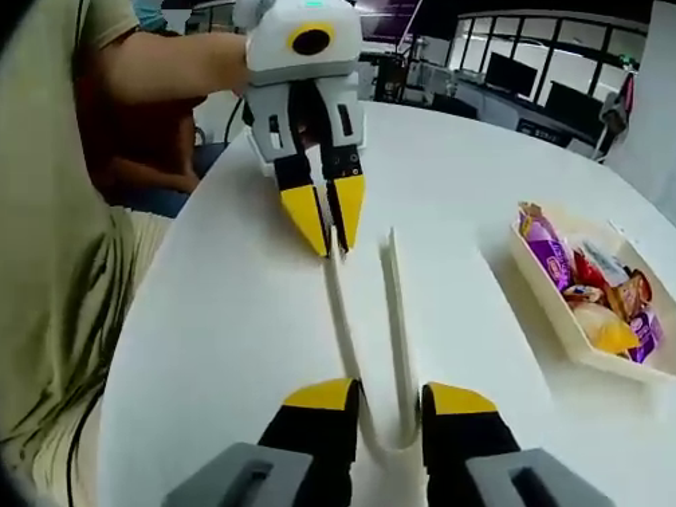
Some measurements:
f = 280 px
Let me know the depth of pixel (199, 66). Answer: Approximately 19.4 centimetres.
Where along the depth axis is pixel (423, 75), counting from the camera? Answer: Approximately 379.4 centimetres.
Checking: how far is pixel (606, 400) from my camera right now? Answer: Approximately 10.3 centimetres.
Depth reading at pixel (463, 150)? Answer: Approximately 40.6 centimetres.
Figure out whether pixel (588, 74) or pixel (278, 272) is nearer the camera. Answer: Pixel (278, 272).
Is pixel (601, 99) more distant from the camera than 100 centimetres? Answer: Yep.
